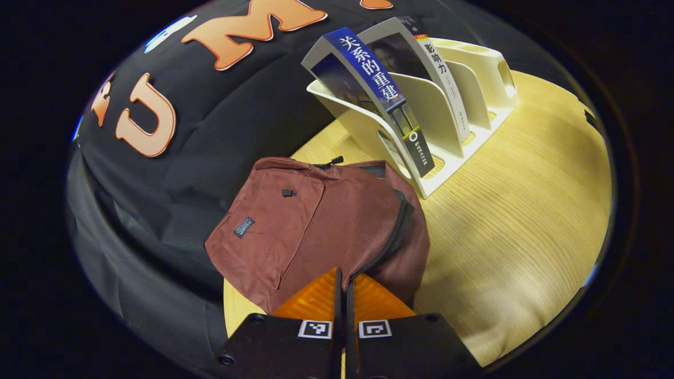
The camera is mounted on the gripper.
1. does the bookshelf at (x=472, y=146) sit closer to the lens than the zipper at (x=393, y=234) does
No.
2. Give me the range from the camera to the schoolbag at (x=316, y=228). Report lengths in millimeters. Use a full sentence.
The camera sees the schoolbag at (x=316, y=228) at a depth of 248 millimeters.
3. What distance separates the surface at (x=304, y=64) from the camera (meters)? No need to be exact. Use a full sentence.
The range from the camera to the surface at (x=304, y=64) is 0.25 meters.
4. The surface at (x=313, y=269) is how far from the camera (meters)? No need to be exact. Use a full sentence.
In camera coordinates, the surface at (x=313, y=269) has a depth of 0.21 meters.
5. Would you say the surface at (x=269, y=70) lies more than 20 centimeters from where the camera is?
Yes.
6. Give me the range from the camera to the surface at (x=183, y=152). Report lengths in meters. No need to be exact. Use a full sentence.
The surface at (x=183, y=152) sits 0.41 meters from the camera.
